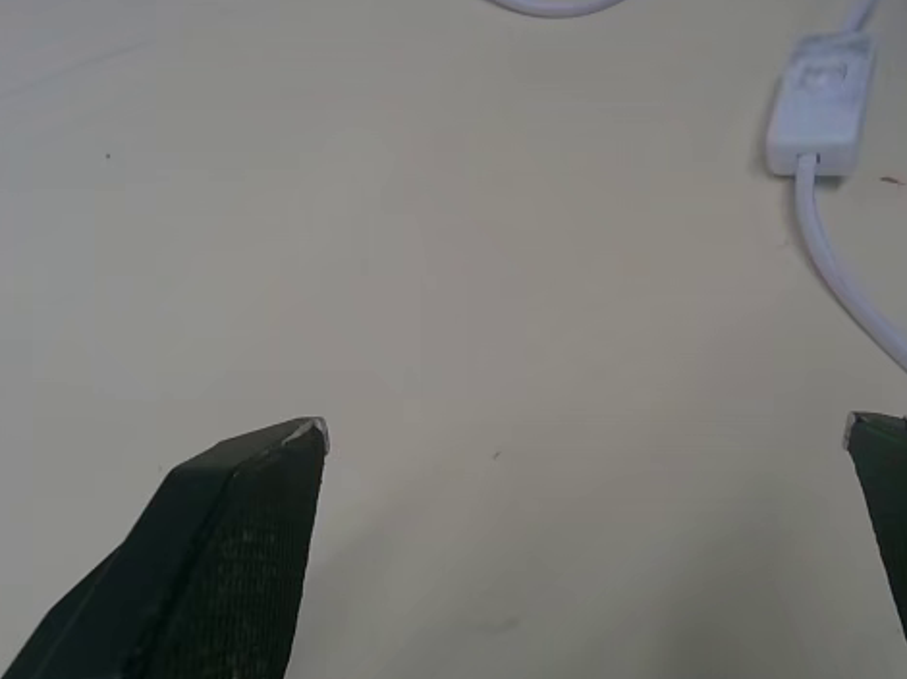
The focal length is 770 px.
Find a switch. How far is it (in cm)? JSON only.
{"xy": [821, 99], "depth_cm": 21.9}
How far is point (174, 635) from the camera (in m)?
0.061
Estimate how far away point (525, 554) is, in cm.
14.3
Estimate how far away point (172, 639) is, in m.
0.061
